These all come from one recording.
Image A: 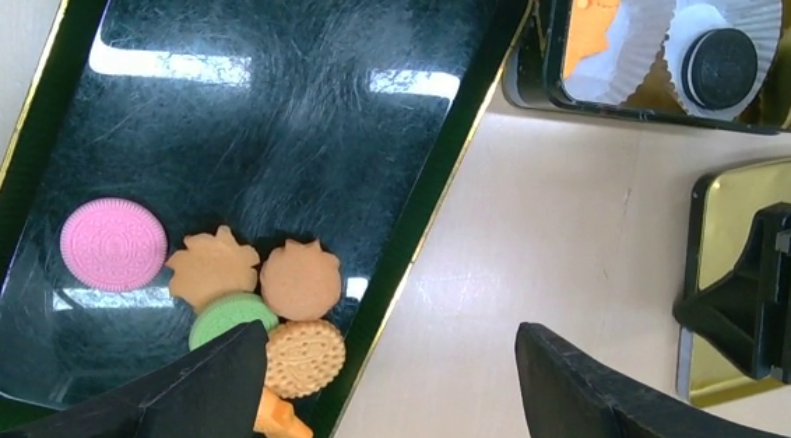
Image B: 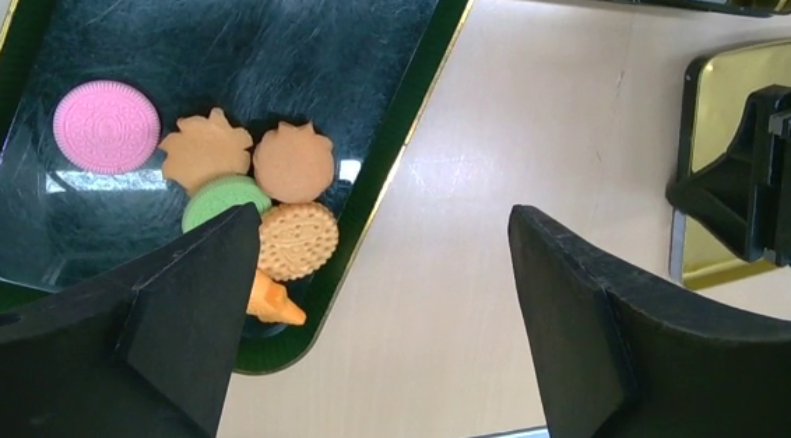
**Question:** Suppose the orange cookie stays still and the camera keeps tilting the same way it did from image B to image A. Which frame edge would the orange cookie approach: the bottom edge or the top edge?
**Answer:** the bottom edge

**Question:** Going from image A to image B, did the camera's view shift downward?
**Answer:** yes

